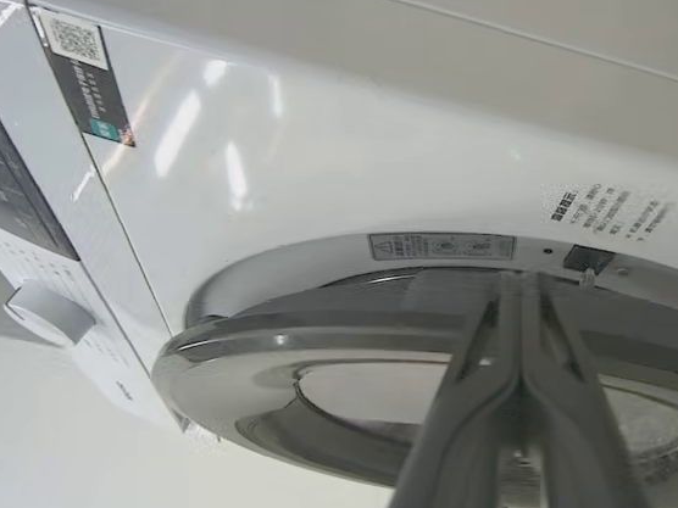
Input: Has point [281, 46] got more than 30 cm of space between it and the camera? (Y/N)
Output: N
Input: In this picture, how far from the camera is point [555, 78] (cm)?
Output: 20.9 cm
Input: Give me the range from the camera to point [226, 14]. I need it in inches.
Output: 8.6 in
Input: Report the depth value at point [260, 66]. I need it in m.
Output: 0.214 m
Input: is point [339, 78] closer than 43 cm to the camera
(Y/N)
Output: Y
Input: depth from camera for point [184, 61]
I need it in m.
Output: 0.221 m
